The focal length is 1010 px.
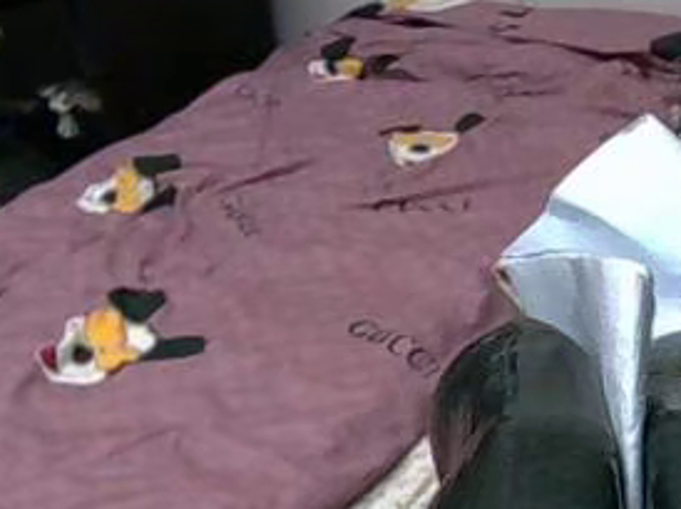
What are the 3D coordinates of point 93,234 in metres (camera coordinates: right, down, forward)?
(-0.241, -0.018, 1.074)

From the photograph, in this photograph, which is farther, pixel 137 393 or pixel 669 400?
pixel 137 393

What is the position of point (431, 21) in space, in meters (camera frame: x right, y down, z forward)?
(0.128, -0.323, 1.438)

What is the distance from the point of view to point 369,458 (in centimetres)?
70.4

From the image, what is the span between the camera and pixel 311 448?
70.5 cm

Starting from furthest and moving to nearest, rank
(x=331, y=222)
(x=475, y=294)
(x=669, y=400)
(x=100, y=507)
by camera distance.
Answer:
(x=331, y=222), (x=475, y=294), (x=100, y=507), (x=669, y=400)

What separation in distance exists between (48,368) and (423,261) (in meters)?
0.32

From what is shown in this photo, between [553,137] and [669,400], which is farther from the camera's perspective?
[553,137]

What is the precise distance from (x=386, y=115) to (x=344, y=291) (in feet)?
1.35

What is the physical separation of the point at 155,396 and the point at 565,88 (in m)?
0.68

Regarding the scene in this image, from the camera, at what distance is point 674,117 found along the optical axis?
1165mm

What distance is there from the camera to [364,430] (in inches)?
28.42

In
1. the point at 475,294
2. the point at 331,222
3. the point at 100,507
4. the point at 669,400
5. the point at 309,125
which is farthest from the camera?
the point at 309,125

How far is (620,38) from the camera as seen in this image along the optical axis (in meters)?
1.27

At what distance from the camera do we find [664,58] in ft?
3.98

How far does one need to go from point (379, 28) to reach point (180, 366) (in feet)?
2.53

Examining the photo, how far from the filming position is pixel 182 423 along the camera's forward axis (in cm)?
75.8

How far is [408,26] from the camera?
1.46 metres

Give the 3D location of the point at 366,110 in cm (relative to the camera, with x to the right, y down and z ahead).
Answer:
(3.4, -17.4, 126.6)

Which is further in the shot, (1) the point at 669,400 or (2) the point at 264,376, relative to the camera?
(2) the point at 264,376

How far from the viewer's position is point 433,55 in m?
1.36

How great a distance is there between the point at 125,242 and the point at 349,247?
0.750ft

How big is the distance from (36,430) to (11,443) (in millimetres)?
19
